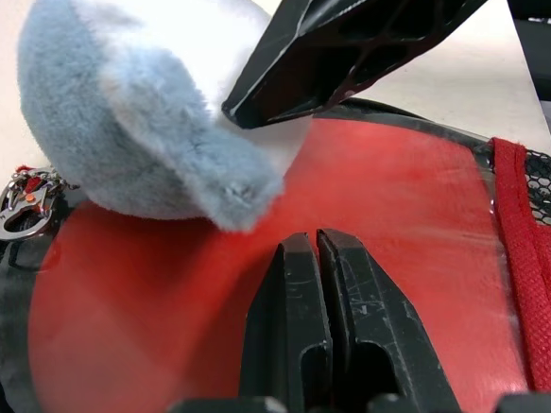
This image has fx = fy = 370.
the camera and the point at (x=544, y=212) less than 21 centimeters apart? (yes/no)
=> yes
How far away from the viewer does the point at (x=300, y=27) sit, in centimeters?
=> 6.8 centimeters
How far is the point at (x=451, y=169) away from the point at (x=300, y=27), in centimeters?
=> 8.6 centimeters
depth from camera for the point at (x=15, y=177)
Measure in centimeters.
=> 13.3 centimeters
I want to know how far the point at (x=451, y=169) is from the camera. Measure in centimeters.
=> 13.0 centimeters
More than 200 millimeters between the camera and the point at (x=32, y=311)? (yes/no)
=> no
